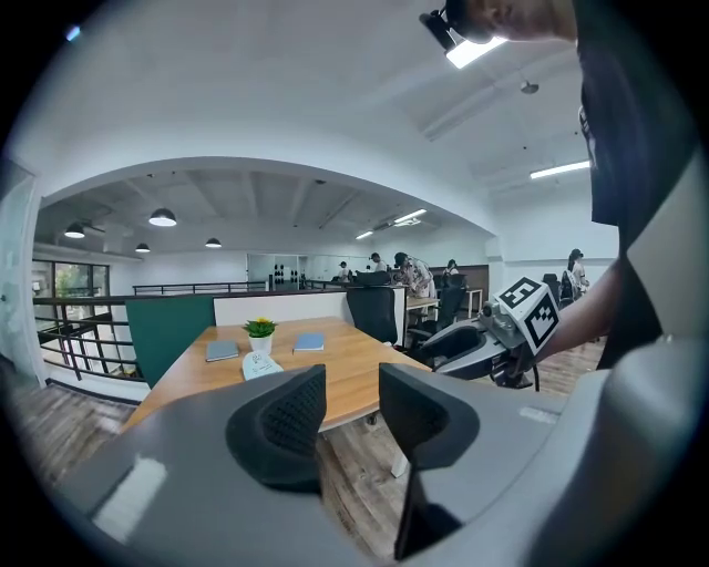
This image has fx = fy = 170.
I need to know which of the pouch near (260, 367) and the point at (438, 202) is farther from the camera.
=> The point at (438, 202).
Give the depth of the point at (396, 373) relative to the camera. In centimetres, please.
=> 8.8 cm.
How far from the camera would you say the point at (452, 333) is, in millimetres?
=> 247 mm.
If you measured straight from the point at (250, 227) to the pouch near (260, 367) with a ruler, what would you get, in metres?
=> 5.548 m.
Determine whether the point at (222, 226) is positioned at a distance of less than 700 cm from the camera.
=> Yes.
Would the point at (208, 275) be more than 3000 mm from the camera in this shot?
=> Yes.
